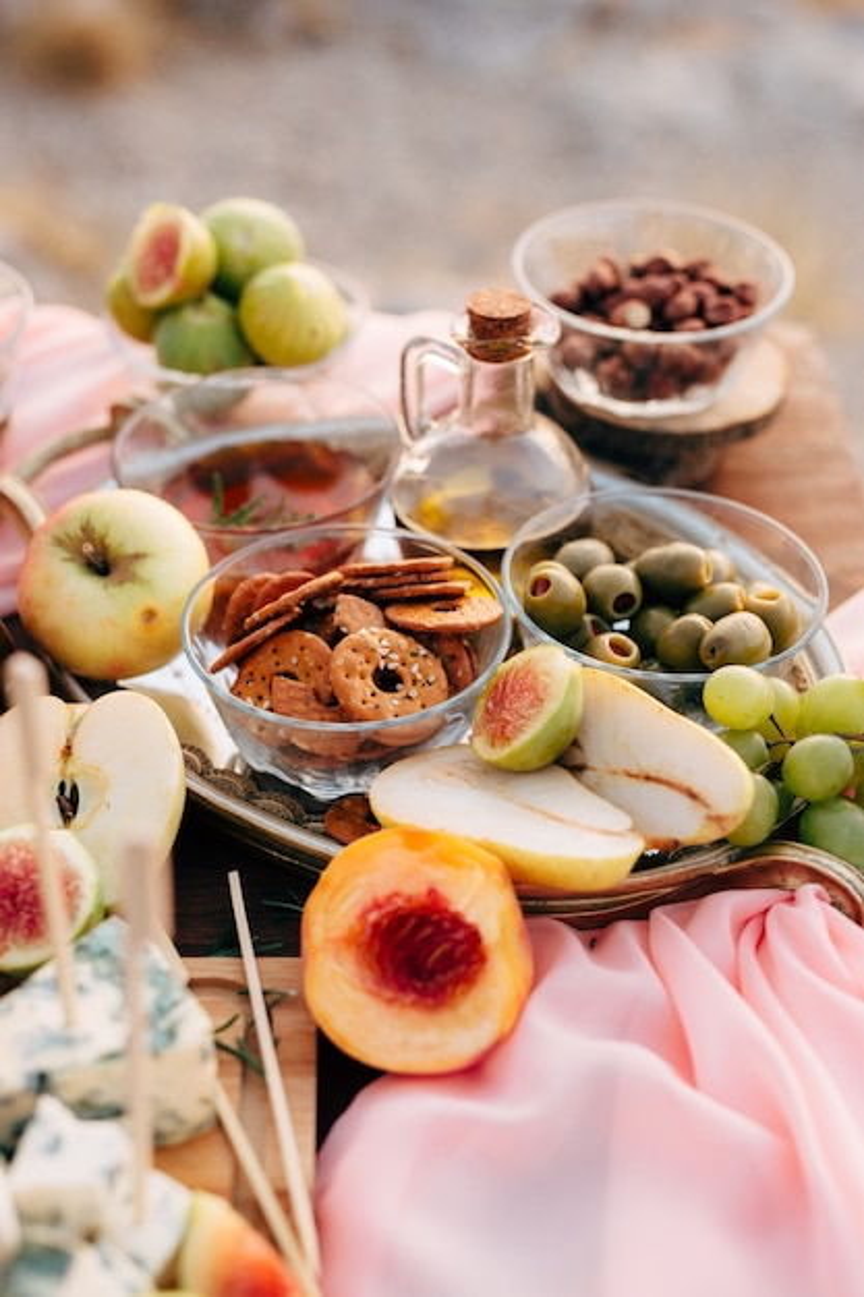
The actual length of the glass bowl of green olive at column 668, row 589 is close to 11.9 centimeters.
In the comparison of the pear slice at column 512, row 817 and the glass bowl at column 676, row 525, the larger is the glass bowl.
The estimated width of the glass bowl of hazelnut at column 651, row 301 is 11.2 centimeters.
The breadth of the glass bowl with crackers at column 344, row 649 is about 11.1 centimeters.
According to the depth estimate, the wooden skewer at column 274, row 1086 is 67.7 centimeters from the camera.
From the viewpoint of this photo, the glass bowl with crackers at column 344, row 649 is 74.5 centimeters away.
